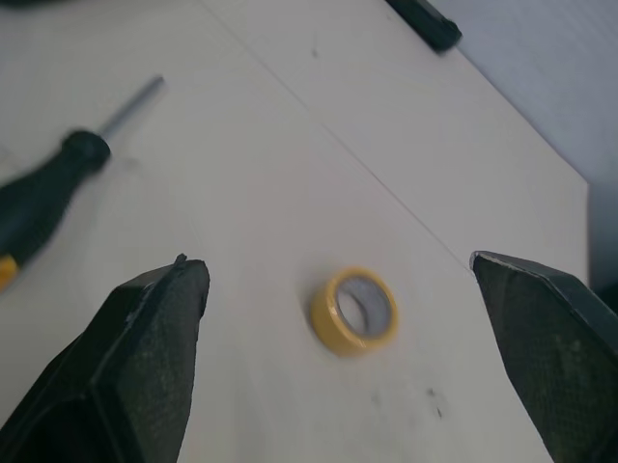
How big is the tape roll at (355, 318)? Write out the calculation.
Real size: about 4.0 cm
Endpoints: (335, 277), (371, 349)
Apparent size = sqrt((371 - 335)^2 + (349 - 277)^2) = 80 px
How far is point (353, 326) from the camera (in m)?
0.209
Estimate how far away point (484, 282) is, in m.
0.095
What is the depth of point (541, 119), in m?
0.617
